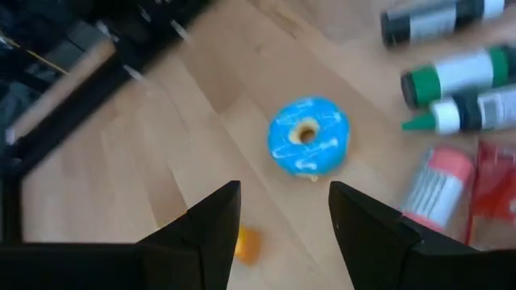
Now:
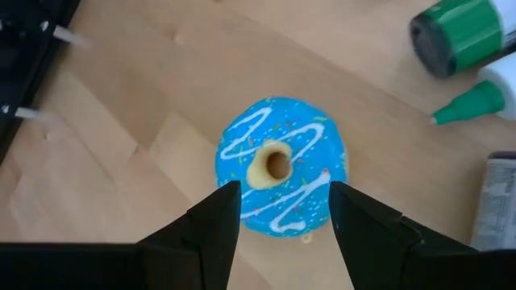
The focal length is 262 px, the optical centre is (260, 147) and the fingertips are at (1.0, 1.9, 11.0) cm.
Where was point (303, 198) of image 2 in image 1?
[319, 151]
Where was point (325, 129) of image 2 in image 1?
[342, 119]
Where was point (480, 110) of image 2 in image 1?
[425, 126]
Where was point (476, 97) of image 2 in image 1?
[424, 119]
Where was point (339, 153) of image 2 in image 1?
[346, 132]
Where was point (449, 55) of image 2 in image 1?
[414, 96]
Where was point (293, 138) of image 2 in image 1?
[322, 120]
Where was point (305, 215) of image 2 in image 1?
[319, 162]
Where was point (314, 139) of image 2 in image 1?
[335, 122]
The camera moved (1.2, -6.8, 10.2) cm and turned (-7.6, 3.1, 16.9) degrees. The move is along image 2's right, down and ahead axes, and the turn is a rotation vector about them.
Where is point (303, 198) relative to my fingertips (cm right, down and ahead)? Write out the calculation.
Match in image 1: (319, 151)
Lens distortion: small
Corrected for the turn = (319, 151) rotated by (7.6, -3.1, -16.9) degrees = (299, 101)
Shift in y = 101 − 198 = -97 px
Pixels from centre = 101 − 147 = -46 px
Depth = (focal length × move down − pixels from centre × move ahead) / shift = (262 × (-6.8) − (-46) × 10.2) / (-97) = (-1781.6 − (-469.2)) / (-97) = -1312.4 / (-97) = 13.5 cm
Right of the camera = (x − centre x) × depth / focal length = (303 − 260) × 13.5 / 262 = 2.2 cm
Down from the camera = (y − centre y) × depth / focal length = (198 − 147) × 13.5 / 262 = 2.6 cm
From the fingertips = (right, down, depth) − fingertips = (2.2, 2.6, 13.5) − (1.0, 1.9, 11.0) = (1.2, 0.7, 2.5) cm
Between the fingers? no
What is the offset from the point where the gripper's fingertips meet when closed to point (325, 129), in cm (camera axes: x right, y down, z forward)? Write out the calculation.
Match in image 1: (342, 119)
Lens distortion: small
Corrected for the turn = (342, 119) rotated by (7.6, -3.1, -16.9) degrees = (312, 63)
Shift in y = 63 − 129 = -66 px
Pixels from centre = 63 − 147 = -84 px
Depth = (focal length × move down − pixels from centre × move ahead) / shift = (262 × (-6.8) − (-84) × 10.2) / (-66) = (-1781.6 − (-856.8)) / (-66) = -924.8 / (-66) = 14.0 cm
Right of the camera = (x − centre x) × depth / focal length = (325 − 260) × 14.0 / 262 = 3.5 cm
Down from the camera = (y − centre y) × depth / focal length = (129 − 147) × 14.0 / 262 = -1.0 cm
From the fingertips = (right, down, depth) − fingertips = (3.5, -1.0, 14.0) − (1.0, 1.9, 11.0) = (2.5, -2.9, 3.0) cm
Between the fingers? no
